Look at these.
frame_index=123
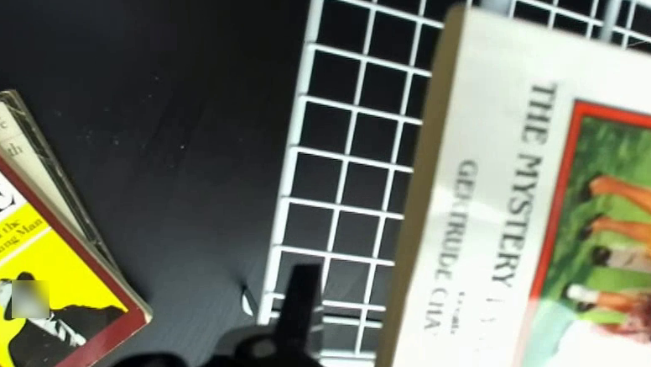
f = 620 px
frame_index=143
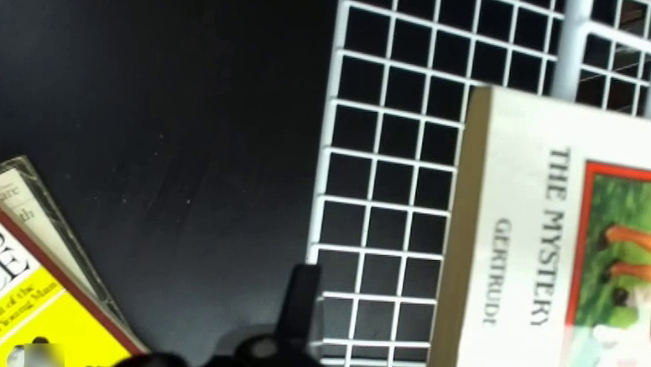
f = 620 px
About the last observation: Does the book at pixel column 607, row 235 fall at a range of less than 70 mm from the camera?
No

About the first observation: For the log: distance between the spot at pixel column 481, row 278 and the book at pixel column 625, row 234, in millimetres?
It comes to 39 mm.

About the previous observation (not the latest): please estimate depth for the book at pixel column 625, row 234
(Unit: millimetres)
Close to 142 mm.

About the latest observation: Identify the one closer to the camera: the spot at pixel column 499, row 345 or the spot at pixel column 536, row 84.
That would be the spot at pixel column 499, row 345.

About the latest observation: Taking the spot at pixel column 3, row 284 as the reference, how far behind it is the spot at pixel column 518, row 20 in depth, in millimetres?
Approximately 166 mm.

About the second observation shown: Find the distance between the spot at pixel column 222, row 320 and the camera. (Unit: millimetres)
Maybe 520 mm.

